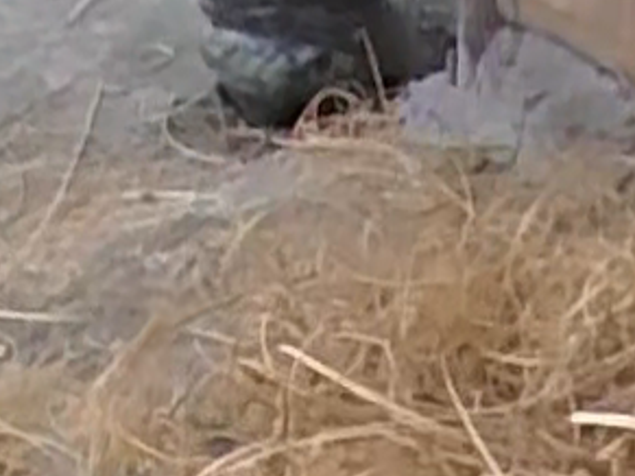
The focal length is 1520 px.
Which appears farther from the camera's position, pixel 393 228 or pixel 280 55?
pixel 280 55

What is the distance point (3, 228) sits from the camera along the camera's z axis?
4.750 ft

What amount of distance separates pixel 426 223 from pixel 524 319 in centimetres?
13.5

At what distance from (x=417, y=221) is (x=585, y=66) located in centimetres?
23.8

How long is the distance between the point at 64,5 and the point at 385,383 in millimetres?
1076

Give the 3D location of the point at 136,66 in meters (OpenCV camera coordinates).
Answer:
(-0.212, -0.201, 1.769)

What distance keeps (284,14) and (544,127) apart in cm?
34.9

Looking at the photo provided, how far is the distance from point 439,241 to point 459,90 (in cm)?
35.4

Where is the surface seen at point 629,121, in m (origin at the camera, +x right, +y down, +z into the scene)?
(0.248, -0.093, 1.207)

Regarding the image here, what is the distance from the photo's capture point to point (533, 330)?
1.00m

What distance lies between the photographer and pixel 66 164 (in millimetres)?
1560

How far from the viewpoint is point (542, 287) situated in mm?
1019

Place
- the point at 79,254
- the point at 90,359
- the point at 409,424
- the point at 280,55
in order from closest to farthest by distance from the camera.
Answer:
the point at 409,424, the point at 90,359, the point at 79,254, the point at 280,55

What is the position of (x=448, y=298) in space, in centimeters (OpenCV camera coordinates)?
(8.7, 3.9, 101.0)

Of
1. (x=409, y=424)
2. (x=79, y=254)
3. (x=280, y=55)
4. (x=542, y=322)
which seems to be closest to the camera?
(x=409, y=424)

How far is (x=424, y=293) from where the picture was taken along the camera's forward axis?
1011mm

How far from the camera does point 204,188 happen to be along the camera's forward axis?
144.7cm

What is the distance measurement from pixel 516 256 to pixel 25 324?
403mm

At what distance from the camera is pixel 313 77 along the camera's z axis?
1534 millimetres

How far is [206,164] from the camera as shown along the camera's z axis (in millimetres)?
1522

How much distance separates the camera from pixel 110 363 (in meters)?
1.08

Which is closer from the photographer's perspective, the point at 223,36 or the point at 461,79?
the point at 461,79
